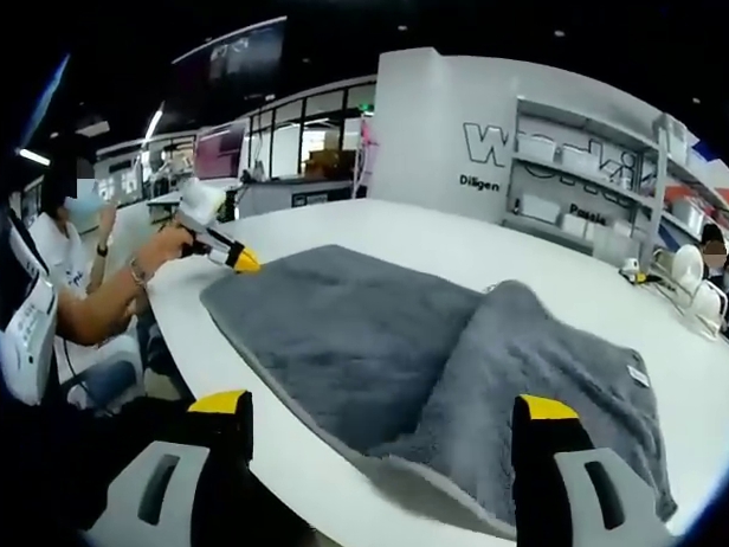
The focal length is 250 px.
how about point (x=311, y=199), is it farther than 100 cm from the camera
A: Yes
B: No
A
Of point (x=472, y=313) and point (x=356, y=411), which is a longer way from the camera?
A: point (x=472, y=313)
B: point (x=356, y=411)
A
Need depth of point (x=256, y=372) from the camera.
A: 22 cm
B: 11 cm
A
From the camera, how far is point (x=555, y=285)?
A: 113 cm
B: 71 cm
C: 29 cm
D: 45 cm
D
Tell me the distance from the viewpoint to point (x=220, y=418).
A: 2 cm
B: 4 cm
C: 7 cm
C
I need to know if point (x=362, y=308) is closer than 80 cm to the camera.
A: No
B: Yes
B
